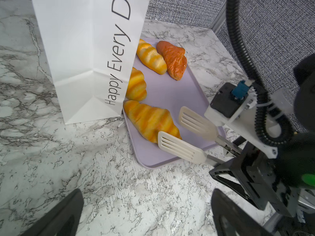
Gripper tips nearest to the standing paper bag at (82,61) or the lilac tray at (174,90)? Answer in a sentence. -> Between the standing paper bag at (82,61) and the lilac tray at (174,90), my fingertips are closest to the standing paper bag.
